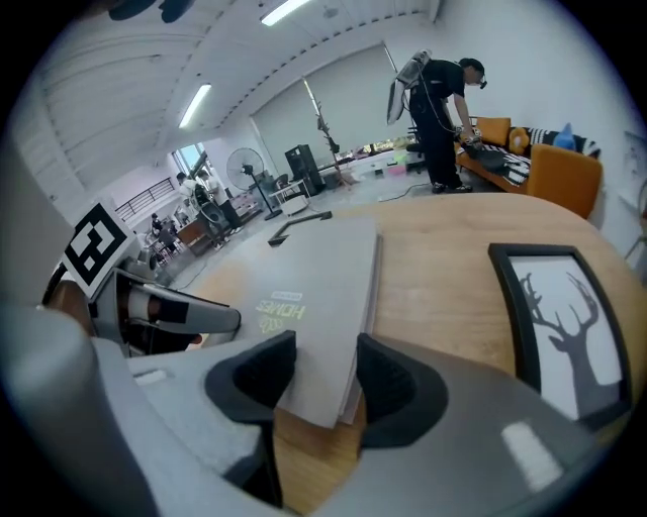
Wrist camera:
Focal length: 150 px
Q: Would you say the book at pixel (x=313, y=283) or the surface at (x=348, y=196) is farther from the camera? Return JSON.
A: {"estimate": "surface at (x=348, y=196)"}
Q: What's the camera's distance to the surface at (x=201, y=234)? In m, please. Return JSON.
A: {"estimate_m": 2.912}
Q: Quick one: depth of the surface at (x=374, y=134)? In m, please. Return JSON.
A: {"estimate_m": 2.482}
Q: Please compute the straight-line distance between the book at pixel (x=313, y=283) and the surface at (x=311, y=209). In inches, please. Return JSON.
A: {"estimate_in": 92.1}
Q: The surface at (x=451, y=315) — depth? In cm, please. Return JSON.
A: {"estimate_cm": 11.1}
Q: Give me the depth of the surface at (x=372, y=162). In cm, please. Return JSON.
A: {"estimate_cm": 265.8}
